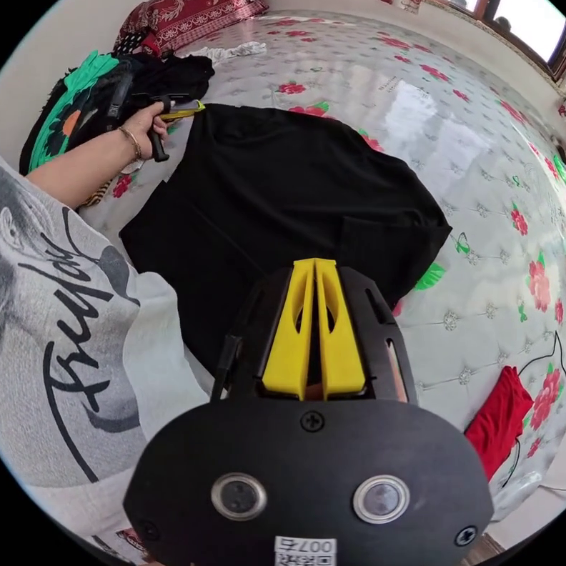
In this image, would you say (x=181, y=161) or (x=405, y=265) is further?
(x=181, y=161)

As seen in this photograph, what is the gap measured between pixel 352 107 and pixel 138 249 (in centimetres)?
68.5

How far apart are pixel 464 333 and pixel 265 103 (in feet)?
2.609

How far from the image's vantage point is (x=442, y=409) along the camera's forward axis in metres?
0.277

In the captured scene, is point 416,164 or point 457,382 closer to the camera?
point 457,382

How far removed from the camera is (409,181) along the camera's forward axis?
349 mm

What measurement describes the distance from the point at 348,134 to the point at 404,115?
0.253 meters

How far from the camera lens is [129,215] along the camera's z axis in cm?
44.7

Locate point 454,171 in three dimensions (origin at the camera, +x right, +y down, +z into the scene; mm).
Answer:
(443, -290, 351)

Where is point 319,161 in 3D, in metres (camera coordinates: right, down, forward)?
(0.075, -0.270, 0.392)

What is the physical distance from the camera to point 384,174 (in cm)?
36.8

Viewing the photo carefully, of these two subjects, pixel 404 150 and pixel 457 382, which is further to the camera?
pixel 404 150

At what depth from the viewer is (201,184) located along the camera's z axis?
413mm

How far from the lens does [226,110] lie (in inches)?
16.99

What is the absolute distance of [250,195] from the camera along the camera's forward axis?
391 mm

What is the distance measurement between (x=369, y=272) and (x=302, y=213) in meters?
0.171

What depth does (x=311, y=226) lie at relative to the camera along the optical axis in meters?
0.371

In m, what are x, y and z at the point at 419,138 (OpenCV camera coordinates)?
(0.366, -0.396, 0.379)

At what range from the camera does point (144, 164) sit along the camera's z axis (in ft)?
1.556

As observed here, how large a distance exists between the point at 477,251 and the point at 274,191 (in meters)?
0.480

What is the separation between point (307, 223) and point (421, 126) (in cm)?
48.8
